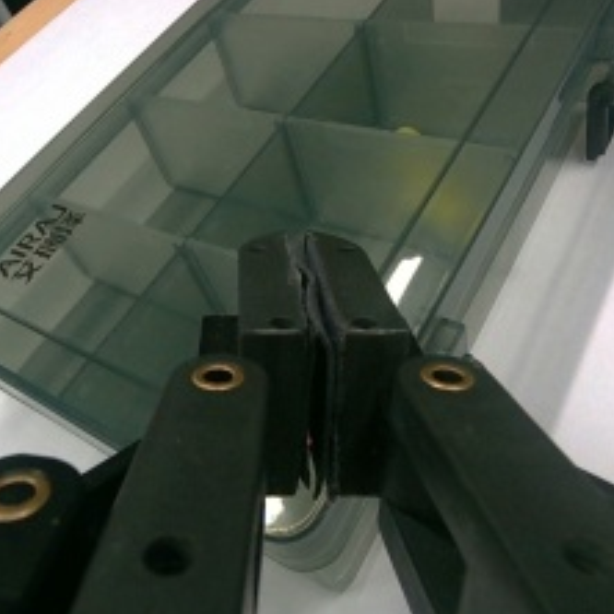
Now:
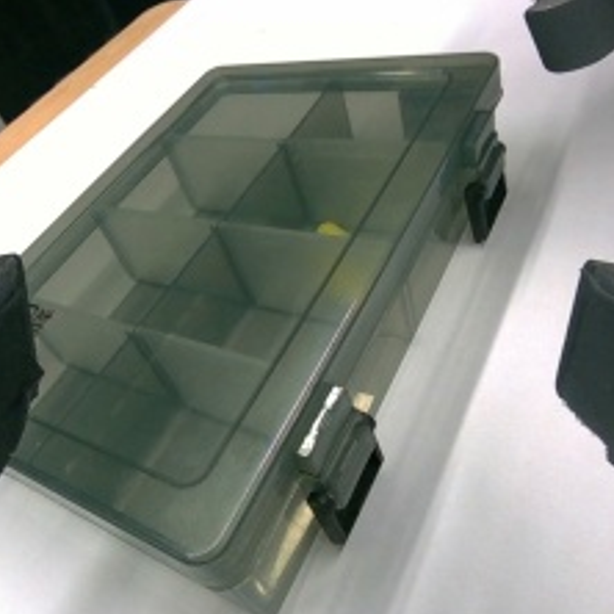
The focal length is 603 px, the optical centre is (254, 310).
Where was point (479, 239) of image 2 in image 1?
[593, 154]
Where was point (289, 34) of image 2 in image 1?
out of view
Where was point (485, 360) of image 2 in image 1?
[601, 301]
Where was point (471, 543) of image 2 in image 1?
hidden
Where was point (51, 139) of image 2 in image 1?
[70, 24]
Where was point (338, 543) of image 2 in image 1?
hidden
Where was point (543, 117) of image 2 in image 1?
out of view
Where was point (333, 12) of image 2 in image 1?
out of view
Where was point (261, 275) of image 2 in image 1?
[331, 185]
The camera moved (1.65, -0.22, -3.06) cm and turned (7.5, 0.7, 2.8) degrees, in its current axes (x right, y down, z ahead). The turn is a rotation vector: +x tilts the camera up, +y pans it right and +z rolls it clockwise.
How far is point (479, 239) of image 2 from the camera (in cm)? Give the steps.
Same point in image 1: (593, 154)
Lens distortion: small
With the camera's turn undone = (593, 154) rotated by (-7.5, -0.7, -2.8) degrees = (569, 221)
Parallax in x = 569 - 479 = 90 px
Pixels from centre = 569 - 254 = 315 px
Depth = (focal length * move right - pixels from centre * move ahead) / parallax = (603 * 1.65 - 315 * (-3.06)) / 90 = (994.95 - (-963.9)) / 90 = 1958.85 / 90 = 21.8 cm
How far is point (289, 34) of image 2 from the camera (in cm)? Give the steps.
Same point in image 1: out of view, so can't triangulate
Depth by eye ~ 40.2 cm
